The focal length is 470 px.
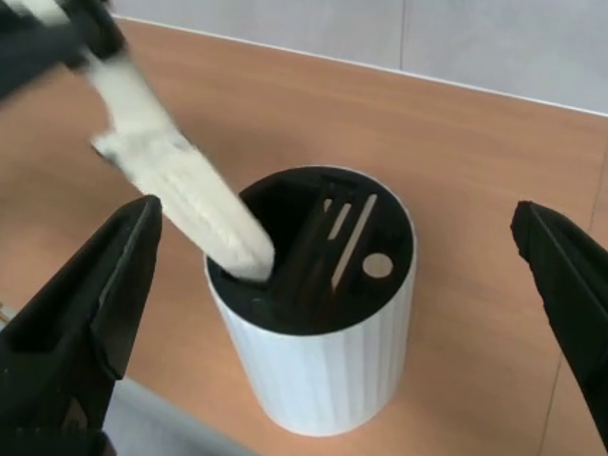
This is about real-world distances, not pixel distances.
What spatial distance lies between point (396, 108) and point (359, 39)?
137 mm

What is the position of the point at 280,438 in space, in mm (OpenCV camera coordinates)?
(-22, 196, 438)

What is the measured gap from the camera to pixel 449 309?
0.51m

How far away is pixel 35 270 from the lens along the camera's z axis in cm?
60.7

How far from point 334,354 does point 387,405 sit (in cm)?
17.6

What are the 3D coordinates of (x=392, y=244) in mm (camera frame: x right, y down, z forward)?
(62, 11, 328)

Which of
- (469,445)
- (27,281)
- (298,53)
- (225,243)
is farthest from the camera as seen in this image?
(298,53)

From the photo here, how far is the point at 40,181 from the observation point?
0.73 m

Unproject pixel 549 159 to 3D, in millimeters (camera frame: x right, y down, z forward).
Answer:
(343, -96, 647)

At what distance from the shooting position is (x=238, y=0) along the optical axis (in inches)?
33.33

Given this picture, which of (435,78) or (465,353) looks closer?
(465,353)

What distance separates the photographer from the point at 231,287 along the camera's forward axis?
0.31 m

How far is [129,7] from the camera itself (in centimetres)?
101.4

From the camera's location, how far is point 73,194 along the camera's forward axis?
701mm

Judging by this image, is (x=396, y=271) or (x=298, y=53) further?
(x=298, y=53)

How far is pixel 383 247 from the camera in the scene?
1.075 feet

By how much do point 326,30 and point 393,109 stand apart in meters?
0.19

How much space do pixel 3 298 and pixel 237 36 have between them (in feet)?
2.04

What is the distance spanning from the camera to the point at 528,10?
2.010 ft

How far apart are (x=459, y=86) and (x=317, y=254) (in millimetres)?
531

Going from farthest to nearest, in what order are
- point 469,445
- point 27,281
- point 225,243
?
point 27,281, point 469,445, point 225,243

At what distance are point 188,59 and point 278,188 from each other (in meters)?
0.66
